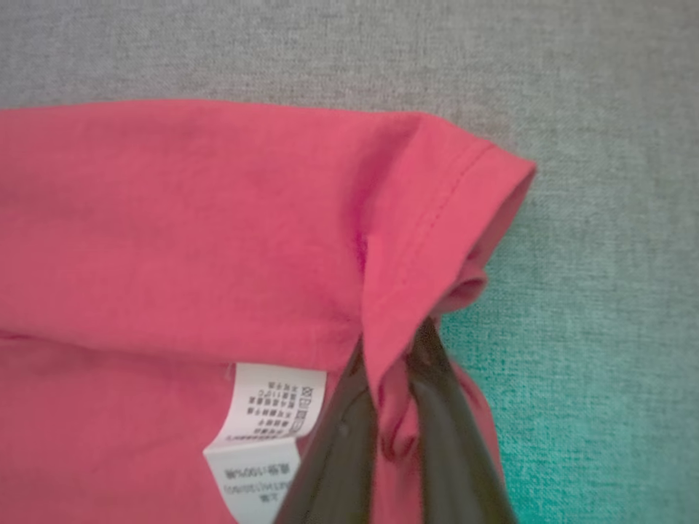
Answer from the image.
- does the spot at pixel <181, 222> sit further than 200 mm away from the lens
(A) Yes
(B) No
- (B) No
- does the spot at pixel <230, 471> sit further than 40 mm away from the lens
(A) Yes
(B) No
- (A) Yes
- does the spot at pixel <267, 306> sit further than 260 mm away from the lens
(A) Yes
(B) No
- (B) No
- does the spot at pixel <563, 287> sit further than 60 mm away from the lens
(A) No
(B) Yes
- (B) Yes
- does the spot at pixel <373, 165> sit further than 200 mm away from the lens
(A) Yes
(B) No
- (B) No
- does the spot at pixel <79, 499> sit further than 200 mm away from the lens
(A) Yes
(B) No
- (B) No
